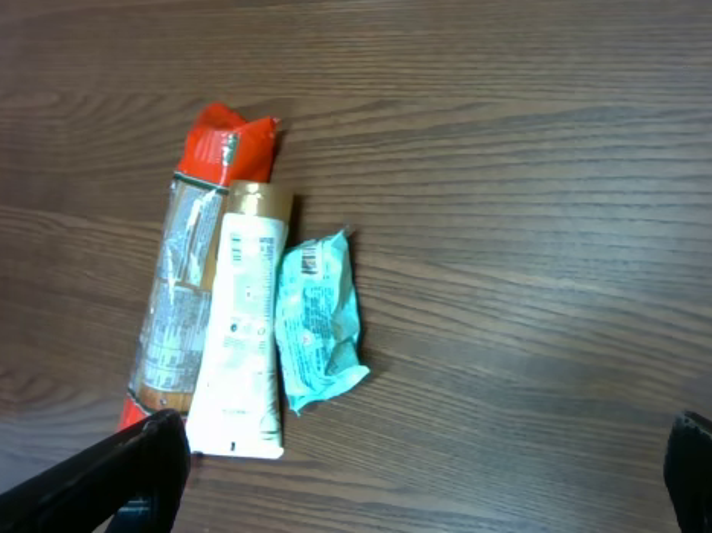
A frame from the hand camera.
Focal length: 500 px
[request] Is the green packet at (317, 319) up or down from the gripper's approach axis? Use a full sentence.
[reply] In the gripper frame, pointing straight at the green packet at (317, 319) requires the gripper to move down.
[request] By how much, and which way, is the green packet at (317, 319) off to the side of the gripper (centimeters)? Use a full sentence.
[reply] The lateral shift required before the jaws line up with the green packet at (317, 319) is 7.7 cm left.
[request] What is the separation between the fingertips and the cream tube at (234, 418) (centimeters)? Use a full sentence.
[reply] From the fingertips, the distance to the cream tube at (234, 418) comes to 32.5 cm.
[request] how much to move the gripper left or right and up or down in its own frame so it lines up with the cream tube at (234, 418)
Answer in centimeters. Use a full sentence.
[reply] The in-plane displacement from the gripper axis to the cream tube at (234, 418) amounts to 14.5 cm left and 19.5 cm down.
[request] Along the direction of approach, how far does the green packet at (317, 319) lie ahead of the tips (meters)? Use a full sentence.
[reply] The forward offset of the green packet at (317, 319) from the gripper's fingertips along the tool axis is 0.230 m.
